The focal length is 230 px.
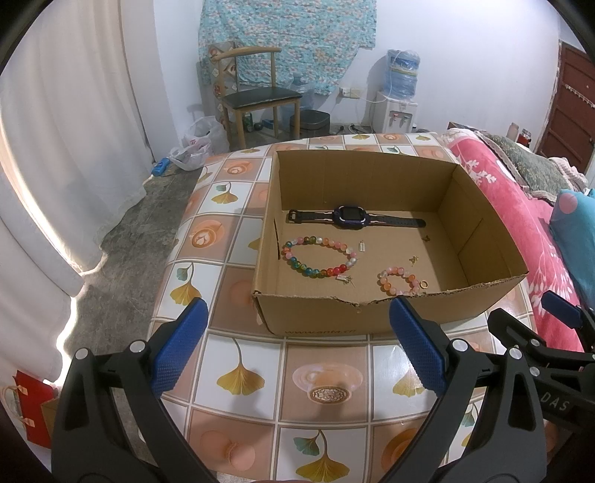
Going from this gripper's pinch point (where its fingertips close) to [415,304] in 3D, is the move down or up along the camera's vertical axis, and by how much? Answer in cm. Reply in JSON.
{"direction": "down", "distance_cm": 2.3}

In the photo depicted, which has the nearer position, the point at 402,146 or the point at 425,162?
the point at 425,162

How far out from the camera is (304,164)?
0.32 m

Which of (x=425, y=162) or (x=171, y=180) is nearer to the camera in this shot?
(x=425, y=162)

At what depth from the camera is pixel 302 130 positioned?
136.9cm

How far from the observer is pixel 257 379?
20.9 centimetres

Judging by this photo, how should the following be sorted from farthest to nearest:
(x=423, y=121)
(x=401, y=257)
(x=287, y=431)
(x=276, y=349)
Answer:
(x=423, y=121) → (x=401, y=257) → (x=276, y=349) → (x=287, y=431)

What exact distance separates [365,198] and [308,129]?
1.18 meters

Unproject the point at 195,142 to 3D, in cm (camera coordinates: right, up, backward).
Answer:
(-67.6, 60.7, -128.3)

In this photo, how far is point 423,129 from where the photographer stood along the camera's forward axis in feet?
5.34

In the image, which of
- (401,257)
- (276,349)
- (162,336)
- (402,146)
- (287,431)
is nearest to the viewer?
(162,336)

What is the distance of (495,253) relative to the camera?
0.22 m

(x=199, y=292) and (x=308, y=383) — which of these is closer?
(x=308, y=383)

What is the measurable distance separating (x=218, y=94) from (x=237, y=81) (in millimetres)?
204

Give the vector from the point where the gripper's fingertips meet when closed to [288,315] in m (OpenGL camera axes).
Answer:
(-0.009, -0.032, -0.054)

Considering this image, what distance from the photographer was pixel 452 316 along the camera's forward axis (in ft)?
0.71

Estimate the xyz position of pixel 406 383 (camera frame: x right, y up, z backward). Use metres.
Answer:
(0.121, -0.167, -0.197)

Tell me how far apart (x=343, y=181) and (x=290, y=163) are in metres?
0.08

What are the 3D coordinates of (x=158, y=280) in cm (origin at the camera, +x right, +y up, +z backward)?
(-59.2, -18.6, -82.0)

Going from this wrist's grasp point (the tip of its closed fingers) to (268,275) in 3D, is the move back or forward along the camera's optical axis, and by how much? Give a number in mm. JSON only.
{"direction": "forward", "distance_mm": 87}

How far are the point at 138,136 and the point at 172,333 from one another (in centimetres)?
165.9

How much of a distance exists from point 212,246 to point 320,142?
0.41m

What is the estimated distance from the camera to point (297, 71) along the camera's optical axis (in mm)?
1420

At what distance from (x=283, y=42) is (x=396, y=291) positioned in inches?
71.28

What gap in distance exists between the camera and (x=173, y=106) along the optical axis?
116.0 centimetres

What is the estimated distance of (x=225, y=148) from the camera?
138.5 centimetres

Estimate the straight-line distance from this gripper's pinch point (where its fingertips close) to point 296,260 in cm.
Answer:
17.5
